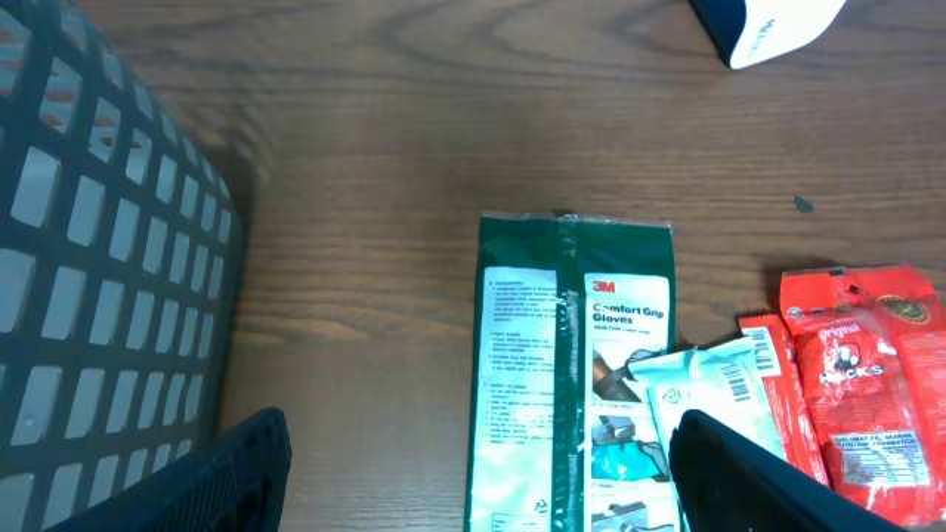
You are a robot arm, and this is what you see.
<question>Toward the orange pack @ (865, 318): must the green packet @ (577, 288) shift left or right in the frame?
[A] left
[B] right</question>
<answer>B</answer>
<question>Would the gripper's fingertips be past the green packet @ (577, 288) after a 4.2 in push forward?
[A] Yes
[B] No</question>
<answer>B</answer>
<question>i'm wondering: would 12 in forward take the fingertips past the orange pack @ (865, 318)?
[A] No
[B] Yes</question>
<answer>B</answer>
